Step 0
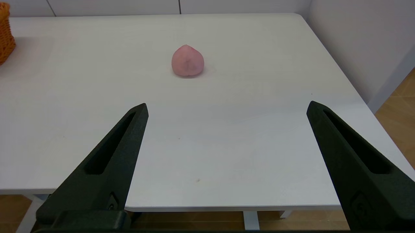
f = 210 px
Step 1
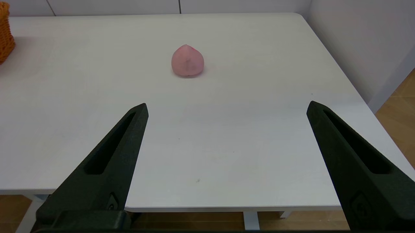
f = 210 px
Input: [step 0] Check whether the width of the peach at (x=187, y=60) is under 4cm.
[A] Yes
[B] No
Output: B
